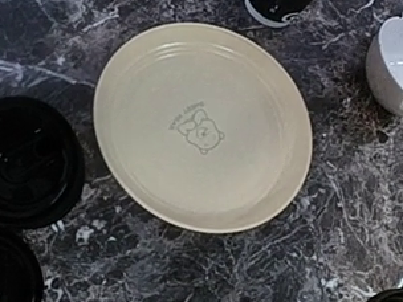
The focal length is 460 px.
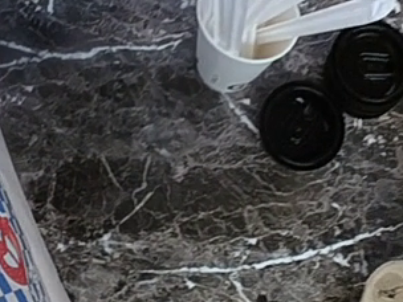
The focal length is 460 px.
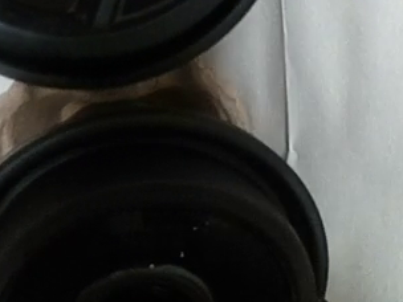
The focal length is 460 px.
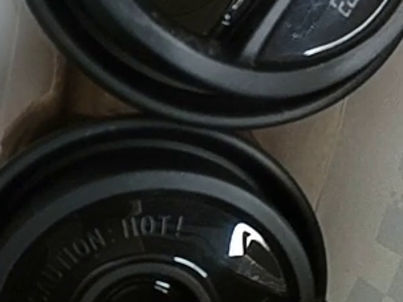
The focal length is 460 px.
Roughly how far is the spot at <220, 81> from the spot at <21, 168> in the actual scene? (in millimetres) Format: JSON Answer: {"result_mm": 39}
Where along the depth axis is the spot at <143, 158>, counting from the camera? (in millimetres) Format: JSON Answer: {"result_mm": 80}
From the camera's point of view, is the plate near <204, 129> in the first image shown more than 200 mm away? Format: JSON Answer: {"result": true}
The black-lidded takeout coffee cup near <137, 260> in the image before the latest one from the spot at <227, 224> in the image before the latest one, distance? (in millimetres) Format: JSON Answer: {"result_mm": 17}
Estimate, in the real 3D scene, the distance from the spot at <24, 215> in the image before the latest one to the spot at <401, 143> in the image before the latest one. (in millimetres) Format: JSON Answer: {"result_mm": 155}
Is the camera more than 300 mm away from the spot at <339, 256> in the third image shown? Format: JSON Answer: {"result": false}
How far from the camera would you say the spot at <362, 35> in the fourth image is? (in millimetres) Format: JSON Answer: {"result_mm": 84}
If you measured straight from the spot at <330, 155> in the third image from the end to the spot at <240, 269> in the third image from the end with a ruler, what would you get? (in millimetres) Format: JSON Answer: {"result_mm": 139}
